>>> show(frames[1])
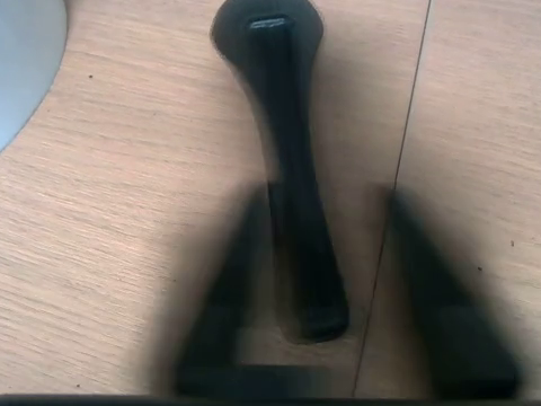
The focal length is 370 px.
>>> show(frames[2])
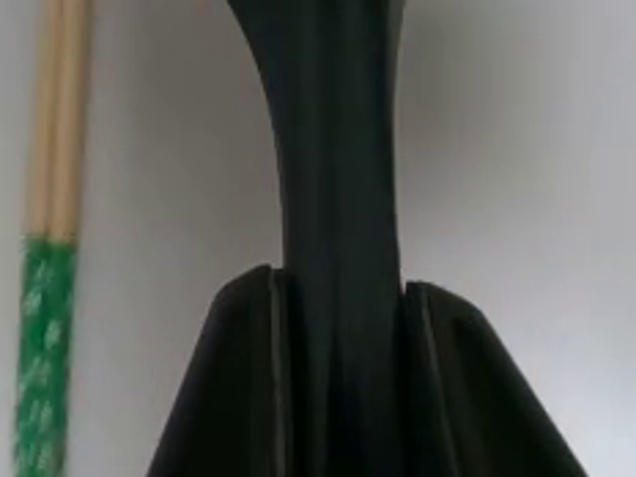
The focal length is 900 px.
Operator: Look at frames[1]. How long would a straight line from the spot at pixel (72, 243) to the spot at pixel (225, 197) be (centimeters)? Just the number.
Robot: 5.8
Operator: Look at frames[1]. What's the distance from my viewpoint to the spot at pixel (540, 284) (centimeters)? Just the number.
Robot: 12.3
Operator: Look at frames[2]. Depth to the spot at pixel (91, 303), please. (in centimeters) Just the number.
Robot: 23.5
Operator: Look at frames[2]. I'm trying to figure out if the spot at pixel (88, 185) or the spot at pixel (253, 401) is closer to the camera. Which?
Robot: spot at pixel (253, 401)
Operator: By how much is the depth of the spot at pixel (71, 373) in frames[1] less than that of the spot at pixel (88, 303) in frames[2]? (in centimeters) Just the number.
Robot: 10.6
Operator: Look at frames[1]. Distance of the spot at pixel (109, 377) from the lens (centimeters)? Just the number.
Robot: 12.7
